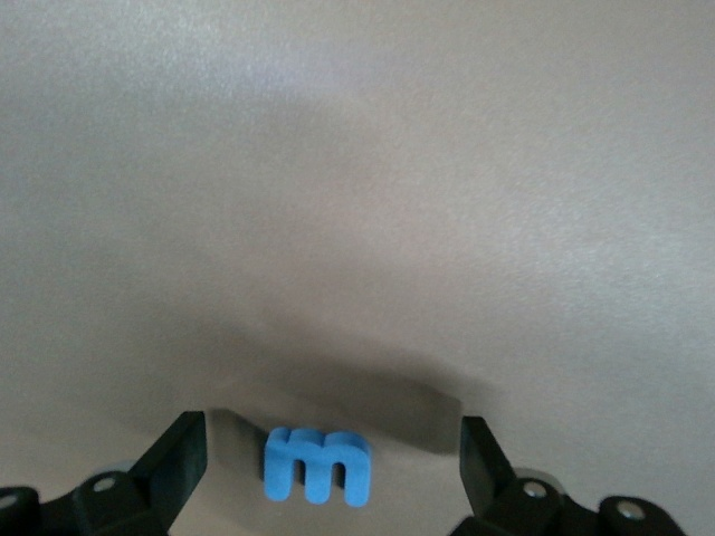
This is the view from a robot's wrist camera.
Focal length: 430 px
Question: What is the distance between the camera and the point at 418,434? (Unit: m)
Answer: around 0.152 metres

Question: which one is more distant the point at 207,519 or the point at 247,76
Answer: the point at 207,519

Question: Answer this for the image: the point at 140,426 closer to the camera than the point at 541,150? (Y/N)
Answer: N

